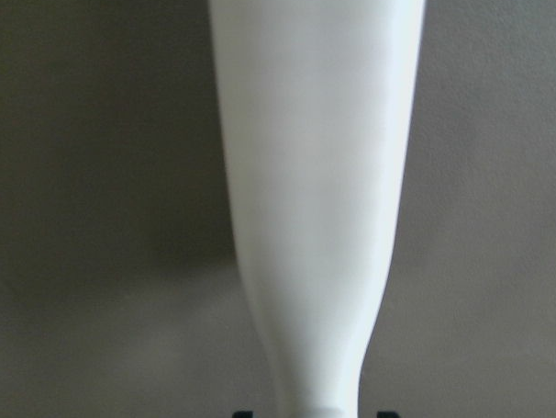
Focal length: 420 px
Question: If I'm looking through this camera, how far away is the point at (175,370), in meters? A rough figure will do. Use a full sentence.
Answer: Relative to the camera, the point at (175,370) sits at a depth of 0.19 meters.

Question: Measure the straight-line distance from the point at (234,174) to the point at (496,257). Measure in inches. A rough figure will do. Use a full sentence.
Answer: The segment joining the point at (234,174) and the point at (496,257) has a length of 4 inches.

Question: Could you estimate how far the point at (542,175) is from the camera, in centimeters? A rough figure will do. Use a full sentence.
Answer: The camera sees the point at (542,175) at a depth of 16 centimeters.

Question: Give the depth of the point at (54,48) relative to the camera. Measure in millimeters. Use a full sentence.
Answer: In this image, the depth of the point at (54,48) is roughly 133 millimeters.

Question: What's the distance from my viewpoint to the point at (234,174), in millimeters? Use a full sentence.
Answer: The point at (234,174) sits 125 millimeters from the camera.

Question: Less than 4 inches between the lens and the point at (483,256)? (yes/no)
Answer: no

